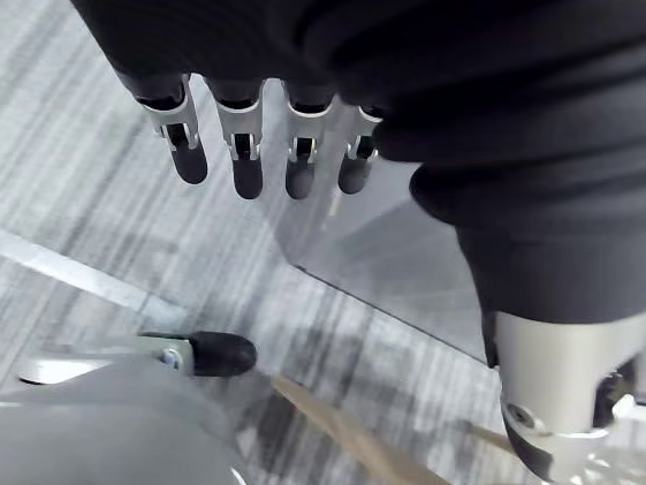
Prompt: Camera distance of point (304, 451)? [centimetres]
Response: 51.8 cm

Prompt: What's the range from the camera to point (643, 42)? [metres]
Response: 0.038 m

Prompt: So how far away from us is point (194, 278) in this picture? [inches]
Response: 20.6 in

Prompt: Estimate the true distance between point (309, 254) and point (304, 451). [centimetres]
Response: 29.9 cm

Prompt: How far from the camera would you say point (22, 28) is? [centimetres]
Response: 53.0 cm

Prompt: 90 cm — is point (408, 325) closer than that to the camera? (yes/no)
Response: yes

